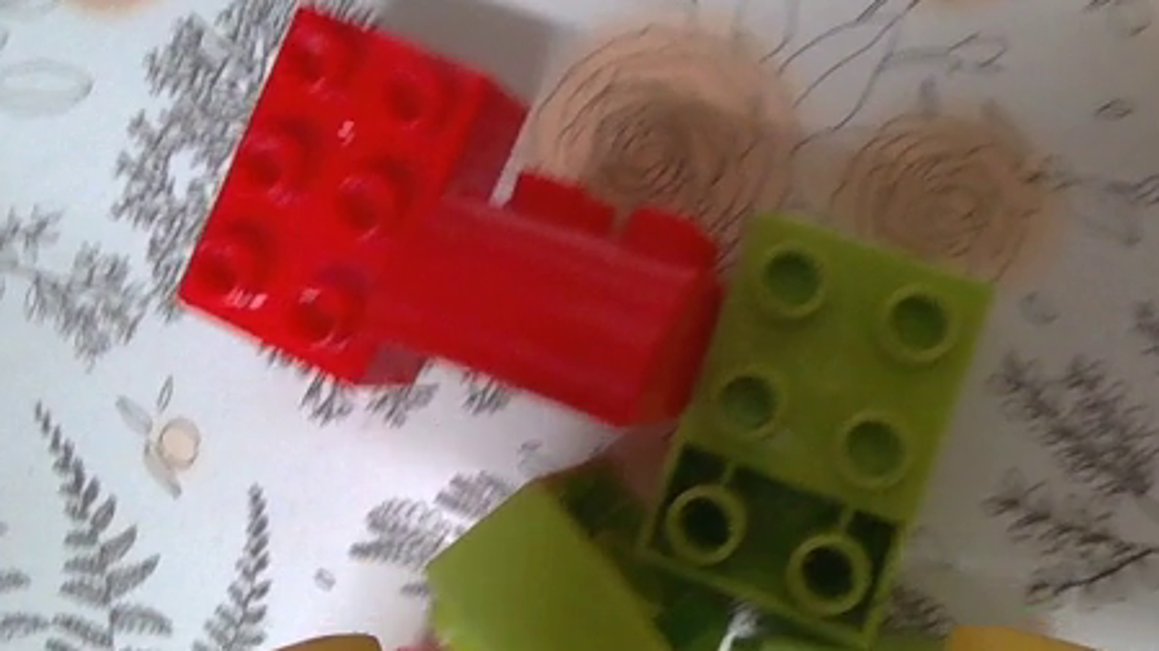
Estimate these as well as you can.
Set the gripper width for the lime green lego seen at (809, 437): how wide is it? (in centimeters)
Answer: Around 3.0 cm.
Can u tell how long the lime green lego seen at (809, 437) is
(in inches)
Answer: Around 1.8 in.
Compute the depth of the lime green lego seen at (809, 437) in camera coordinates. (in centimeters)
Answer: Around 12.5 cm.
